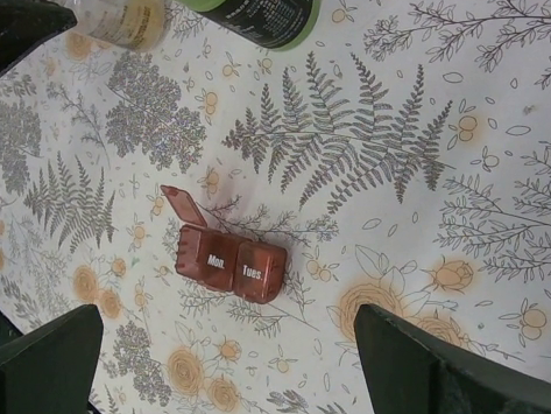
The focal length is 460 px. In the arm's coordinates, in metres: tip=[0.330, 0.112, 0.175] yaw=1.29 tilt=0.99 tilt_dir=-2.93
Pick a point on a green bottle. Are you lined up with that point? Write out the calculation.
Green bottle: at (270, 8)
Going straight down, the gripper lands at: (383, 278)
Offset right in the picture ≈ -0.046 m
Offset up in the picture ≈ 0.155 m
Picture right, in the arm's axes = (cos(yaw), sin(yaw)) = (cos(1.29), sin(1.29)) = (0.277, 0.961)
Picture up, in the arm's axes = (-sin(yaw), cos(yaw)) = (-0.961, 0.277)
Move = offset right * picture right + offset up * picture up = -0.046 * (0.277, 0.961) + 0.155 * (-0.961, 0.277) = (-0.162, -0.001) m
Target = tip + move = (0.330, 0.112) + (-0.162, -0.001) = (0.168, 0.111) m
Length of the move = sqrt((-0.162)^2 + (-0.001)^2) = 0.162 m
Lined up (within 0.02 m)? 0.162 >= 0.02, so no
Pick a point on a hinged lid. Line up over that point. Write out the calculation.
Hinged lid: at (181, 200)
Going straight down, the gripper lands at: (383, 278)
Offset right in the picture ≈ -0.124 m
Offset up in the picture ≈ 0.053 m
Picture right, in the arm's axes = (cos(yaw), sin(yaw)) = (cos(1.29), sin(1.29)) = (0.277, 0.961)
Picture up, in the arm's axes = (-sin(yaw), cos(yaw)) = (-0.961, 0.277)
Move = offset right * picture right + offset up * picture up = -0.124 * (0.277, 0.961) + 0.053 * (-0.961, 0.277) = (-0.085, -0.104) m
Target = tip + move = (0.330, 0.112) + (-0.085, -0.104) = (0.245, 0.008) m
Length of the move = sqrt((-0.085)^2 + (-0.104)^2) = 0.134 m
Lined up already (within 0.02 m)? 0.134 >= 0.02, so no
